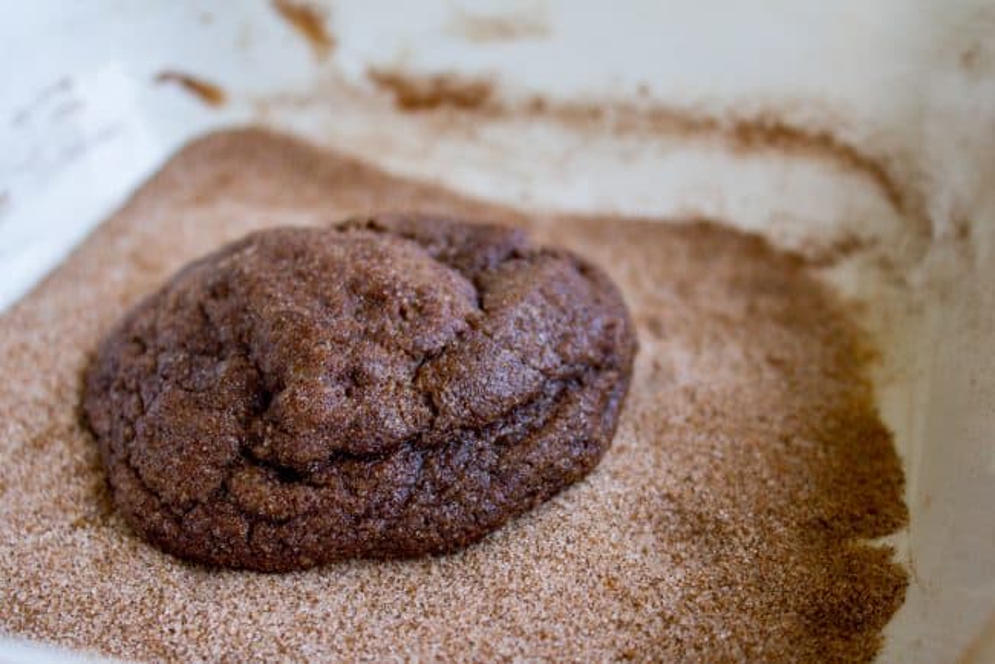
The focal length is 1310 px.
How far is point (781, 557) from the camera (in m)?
0.17
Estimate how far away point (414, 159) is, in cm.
24.3
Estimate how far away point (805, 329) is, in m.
0.21
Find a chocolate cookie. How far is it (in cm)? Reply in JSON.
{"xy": [358, 390], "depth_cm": 17.2}
